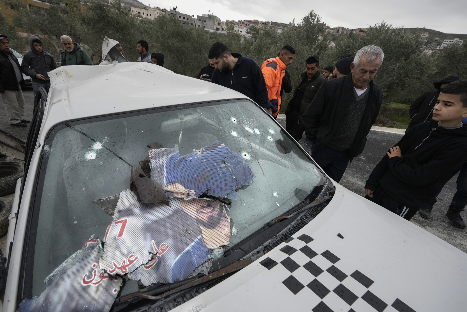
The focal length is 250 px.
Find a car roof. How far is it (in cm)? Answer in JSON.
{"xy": [124, 90], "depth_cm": 127.5}
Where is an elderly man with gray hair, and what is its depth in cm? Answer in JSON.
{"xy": [343, 114], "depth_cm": 168.9}
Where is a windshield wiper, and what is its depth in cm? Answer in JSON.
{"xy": [185, 283], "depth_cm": 84.5}
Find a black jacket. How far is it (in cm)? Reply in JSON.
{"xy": [335, 112], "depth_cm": 170.1}
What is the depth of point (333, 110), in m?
1.692
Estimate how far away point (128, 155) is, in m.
1.078
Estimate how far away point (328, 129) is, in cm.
174.7
